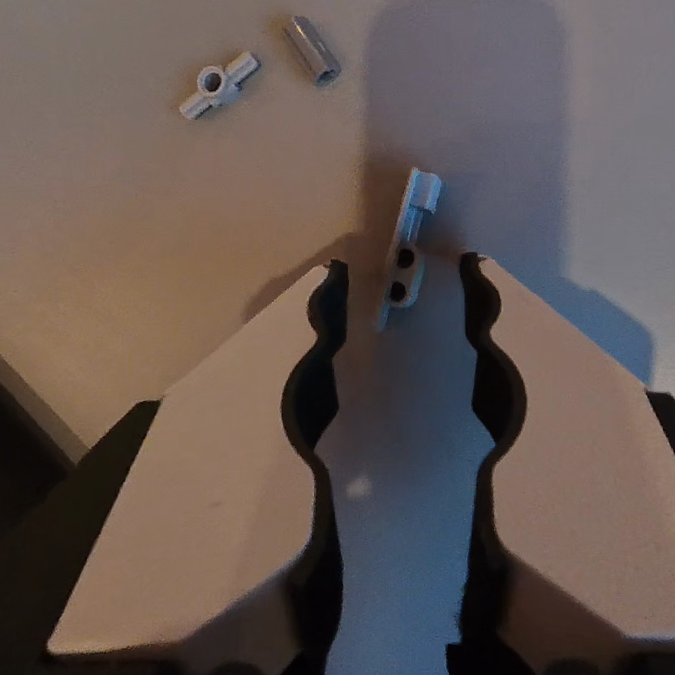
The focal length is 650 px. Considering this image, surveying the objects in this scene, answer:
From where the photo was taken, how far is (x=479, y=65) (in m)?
0.151

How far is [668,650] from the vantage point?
0.060m

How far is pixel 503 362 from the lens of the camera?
9.9cm

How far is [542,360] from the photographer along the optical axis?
9.9 cm
